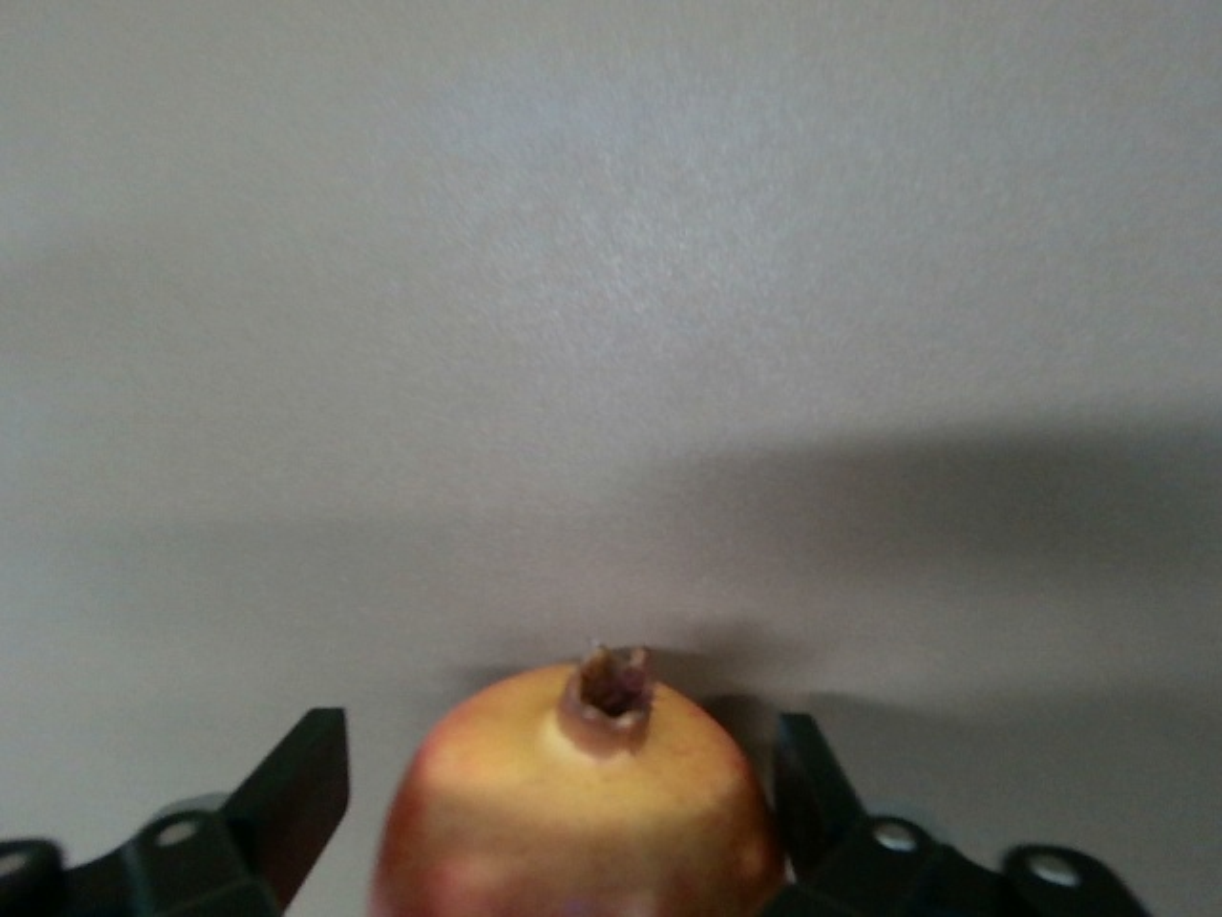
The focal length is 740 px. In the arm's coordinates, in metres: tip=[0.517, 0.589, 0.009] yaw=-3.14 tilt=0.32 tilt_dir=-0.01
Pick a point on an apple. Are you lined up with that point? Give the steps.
Apple: at (583, 812)
Where the gripper would land: (567, 730)
Error right in the image ≈ 0.020 m
Error up in the image ≈ 0.008 m, after correcting for the viewing angle (in raw pixels, the point is below the landing spot)
Image right, in the arm's axes = (cos(yaw), sin(yaw)) = (cos(-3.14), sin(-3.14)) = (-1.000, -0.002)
Image up, in the arm's axes = (-sin(yaw), cos(yaw)) = (0.002, -1.000)
Move = error right × image right + error up × image up = 0.020 × (-1.000, -0.002) + 0.008 × (0.002, -1.000) = (-0.020, -0.008) m
Goal = tip + move = (0.517, 0.589) + (-0.020, -0.008) = (0.497, 0.581) m
Length of the move = √((-0.020)² + (-0.008)²) = 0.022 m
Lined up (within 0.02 m)? 0.022 ≥ 0.02, so no
